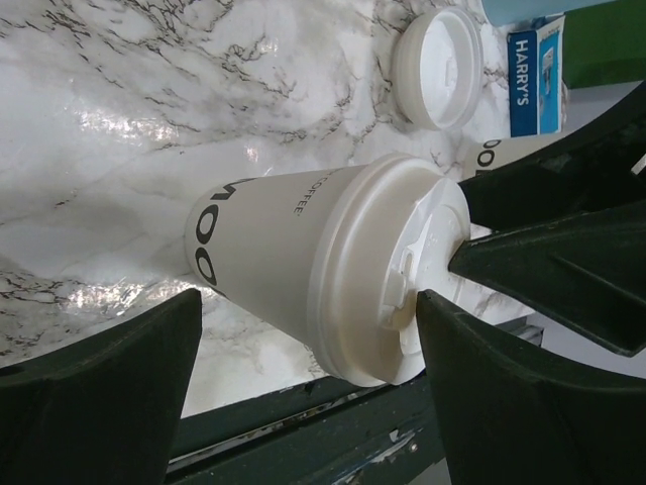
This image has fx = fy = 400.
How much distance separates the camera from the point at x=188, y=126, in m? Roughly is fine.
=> 0.20 m.
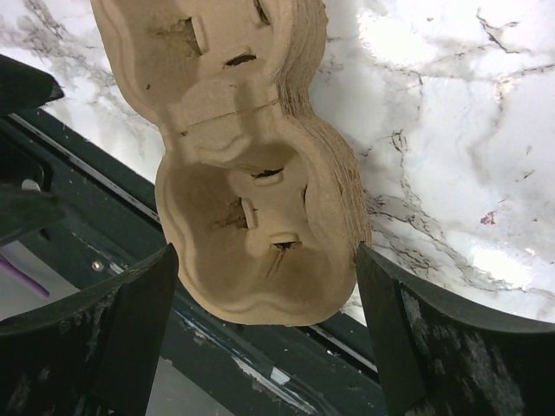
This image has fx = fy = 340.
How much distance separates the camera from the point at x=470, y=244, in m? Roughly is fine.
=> 0.20 m.
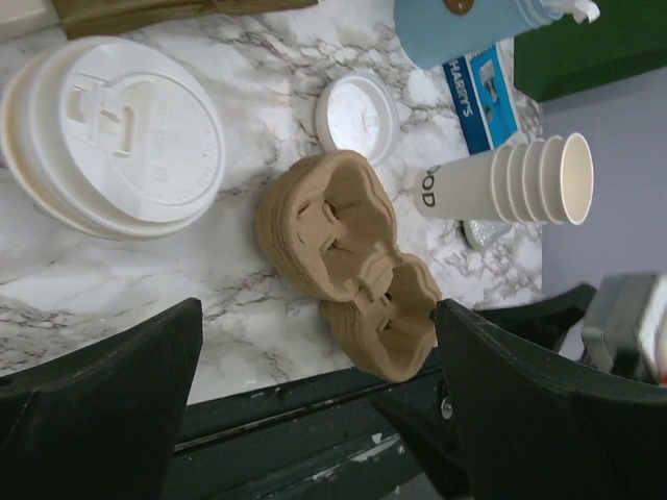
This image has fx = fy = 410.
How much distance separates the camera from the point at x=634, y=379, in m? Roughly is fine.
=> 0.15 m.
